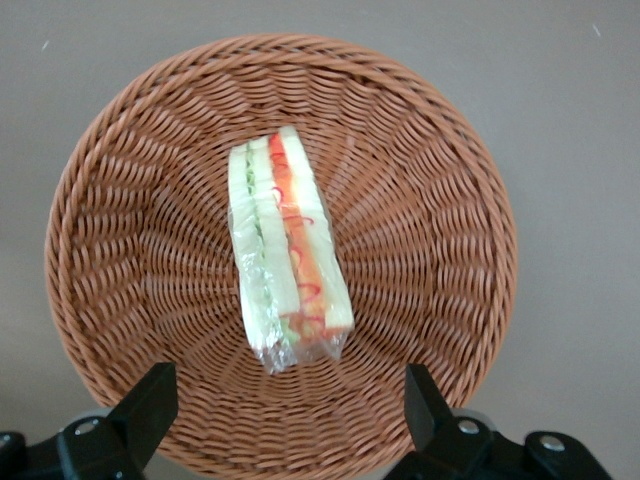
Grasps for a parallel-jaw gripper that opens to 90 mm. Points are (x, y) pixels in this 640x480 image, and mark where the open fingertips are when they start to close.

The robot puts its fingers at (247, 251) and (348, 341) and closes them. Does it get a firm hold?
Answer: No

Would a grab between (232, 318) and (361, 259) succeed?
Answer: Yes

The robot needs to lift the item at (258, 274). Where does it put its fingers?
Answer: [[221, 291], [359, 252]]

